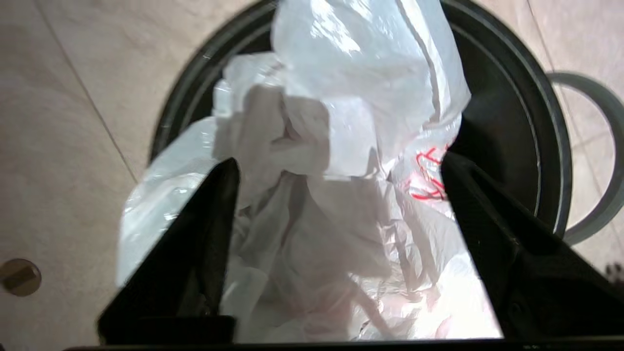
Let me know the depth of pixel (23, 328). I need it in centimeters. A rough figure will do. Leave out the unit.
48
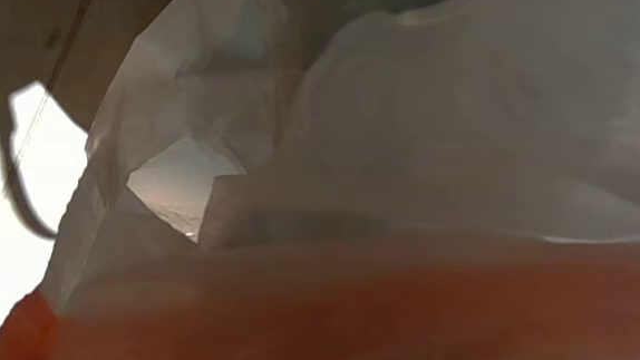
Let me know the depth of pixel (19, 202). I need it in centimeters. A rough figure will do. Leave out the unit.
36
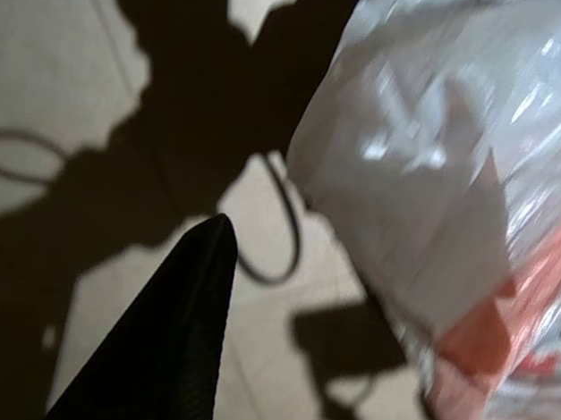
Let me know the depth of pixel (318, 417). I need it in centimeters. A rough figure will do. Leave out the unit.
60
